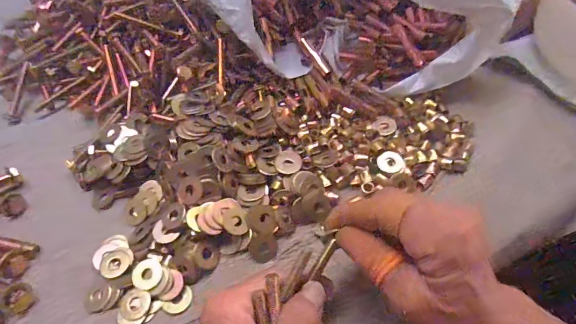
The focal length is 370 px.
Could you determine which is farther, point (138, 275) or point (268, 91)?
point (268, 91)

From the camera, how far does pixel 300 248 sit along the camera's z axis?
28.1 cm

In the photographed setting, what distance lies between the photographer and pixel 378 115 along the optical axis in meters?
0.333

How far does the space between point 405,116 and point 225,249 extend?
0.192 metres

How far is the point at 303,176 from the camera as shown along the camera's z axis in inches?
11.74

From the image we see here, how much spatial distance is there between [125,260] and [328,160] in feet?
0.572

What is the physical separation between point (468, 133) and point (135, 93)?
0.988 ft

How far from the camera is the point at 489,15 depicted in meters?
0.286

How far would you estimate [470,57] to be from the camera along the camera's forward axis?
12.35 inches

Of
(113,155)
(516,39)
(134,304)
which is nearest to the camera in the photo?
(134,304)

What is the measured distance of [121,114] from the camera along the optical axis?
0.341 metres

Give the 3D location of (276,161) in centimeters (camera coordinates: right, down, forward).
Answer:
(-0.9, 0.0, 30.3)

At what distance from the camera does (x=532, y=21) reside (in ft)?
1.100

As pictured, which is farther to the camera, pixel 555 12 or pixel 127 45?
pixel 127 45

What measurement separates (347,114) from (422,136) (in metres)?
0.067

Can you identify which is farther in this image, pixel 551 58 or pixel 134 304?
pixel 551 58

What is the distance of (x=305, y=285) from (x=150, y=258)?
0.122 meters

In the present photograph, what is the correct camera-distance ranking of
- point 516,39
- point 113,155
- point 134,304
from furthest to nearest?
point 516,39, point 113,155, point 134,304

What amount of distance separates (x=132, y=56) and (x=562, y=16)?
387mm

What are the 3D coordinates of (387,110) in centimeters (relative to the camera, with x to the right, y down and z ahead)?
(9.0, -4.6, 33.3)

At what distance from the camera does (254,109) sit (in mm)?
331

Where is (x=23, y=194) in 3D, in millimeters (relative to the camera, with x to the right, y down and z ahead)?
(-227, 28, 318)

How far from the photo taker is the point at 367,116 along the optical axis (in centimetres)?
33.4
